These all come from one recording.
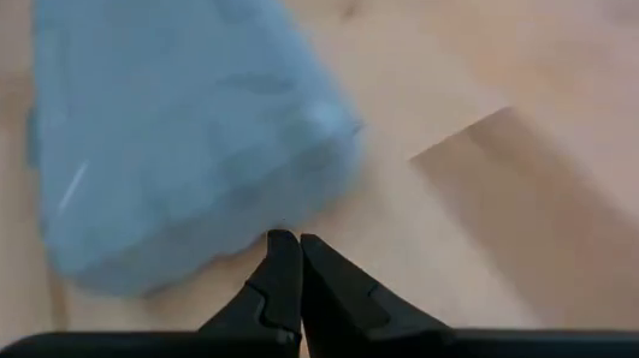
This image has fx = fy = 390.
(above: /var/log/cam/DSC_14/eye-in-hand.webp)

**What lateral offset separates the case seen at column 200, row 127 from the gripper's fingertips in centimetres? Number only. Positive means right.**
-3.5

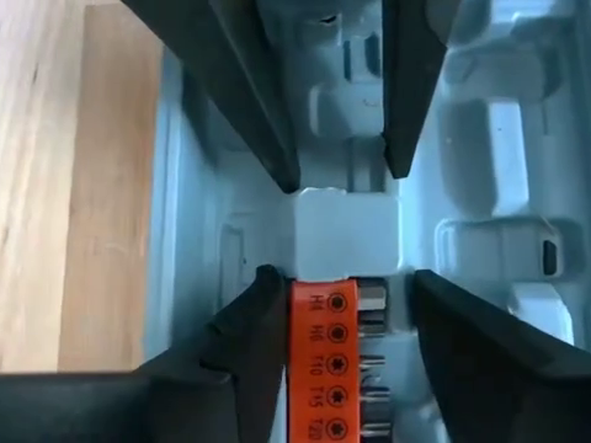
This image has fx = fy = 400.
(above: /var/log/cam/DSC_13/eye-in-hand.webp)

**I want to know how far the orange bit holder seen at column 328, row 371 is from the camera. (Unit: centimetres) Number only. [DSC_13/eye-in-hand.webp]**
9.1

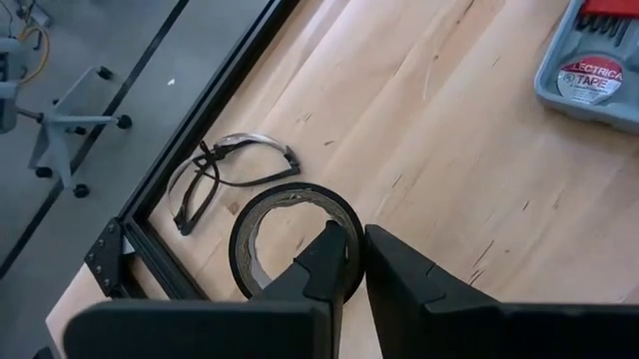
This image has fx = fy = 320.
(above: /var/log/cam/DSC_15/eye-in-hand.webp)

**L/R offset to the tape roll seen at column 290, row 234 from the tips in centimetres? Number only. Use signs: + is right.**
-4.0

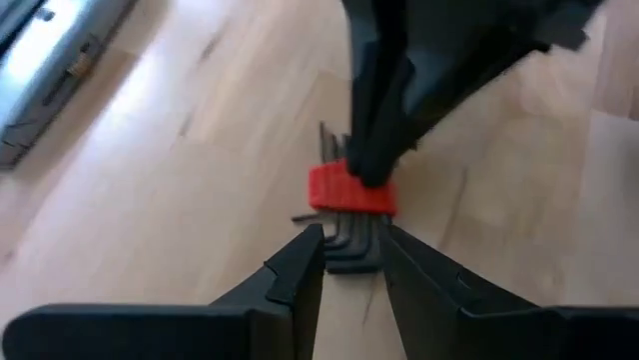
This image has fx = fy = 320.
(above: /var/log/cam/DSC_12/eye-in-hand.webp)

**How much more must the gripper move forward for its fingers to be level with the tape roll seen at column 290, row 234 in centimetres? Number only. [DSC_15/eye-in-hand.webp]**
16.1

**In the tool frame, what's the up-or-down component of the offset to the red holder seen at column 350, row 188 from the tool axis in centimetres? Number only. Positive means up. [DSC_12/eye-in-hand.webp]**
0.8

